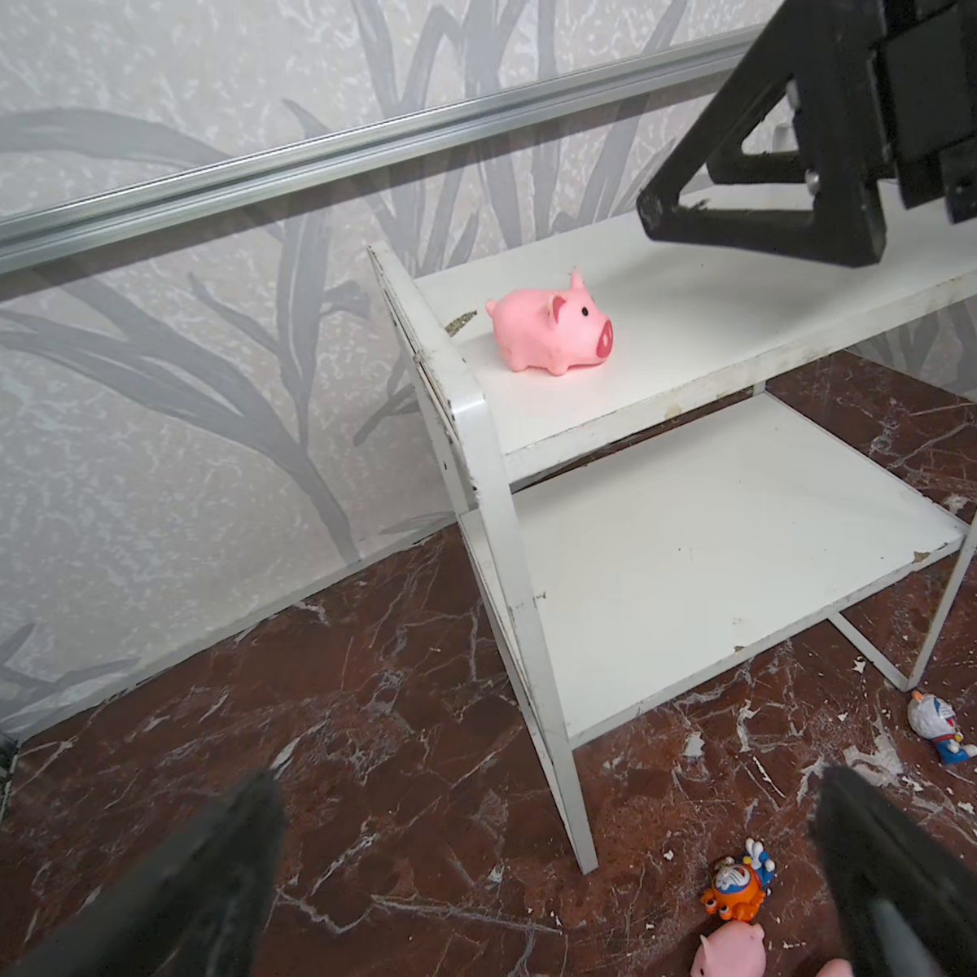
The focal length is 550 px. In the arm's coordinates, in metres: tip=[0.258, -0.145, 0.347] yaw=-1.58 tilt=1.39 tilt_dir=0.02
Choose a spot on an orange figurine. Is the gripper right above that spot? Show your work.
Orange figurine: pixel (740, 887)
Spot straight below the gripper: below the picture
Error right in the picture ≈ 0.072 m
Error up in the picture ≈ 0.088 m
Picture right, in the arm's axes = (cos(yaw), sin(yaw)) = (cos(-1.58), sin(-1.58)) = (-0.009, -1.000)
Picture up, in the arm's axes = (-sin(yaw), cos(yaw)) = (1.000, -0.009)
Move = error right × picture right + error up × picture up = 0.072 × (-0.009, -1.000) + 0.088 × (1.000, -0.009) = (0.087, -0.073) m
New position = tip + move = (0.258, -0.145) + (0.087, -0.073) = (0.345, -0.218) m
Distance to move = √(0.087² + (-0.073)²) = 0.114 m
Lined up (within 0.02 m)? 0.114 ≥ 0.02, so no
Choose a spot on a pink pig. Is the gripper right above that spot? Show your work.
Pink pig: pixel (549, 327)
Spot straight below the gripper: below the picture
Error right in the picture ≈ 0.006 m
Error up in the picture ≈ 0.149 m
Picture right, in the arm's axes = (cos(yaw), sin(yaw)) = (cos(-1.58), sin(-1.58)) = (-0.009, -1.000)
Picture up, in the arm's axes = (-sin(yaw), cos(yaw)) = (1.000, -0.009)
Move = error right × picture right + error up × picture up = 0.006 × (-0.009, -1.000) + 0.149 × (1.000, -0.009) = (0.149, -0.007) m
New position = tip + move = (0.258, -0.145) + (0.149, -0.007) = (0.407, -0.152) m
Distance to move = √(0.149² + (-0.007)²) = 0.149 m
Lined up (within 0.02 m)? 0.149 ≥ 0.02, so no
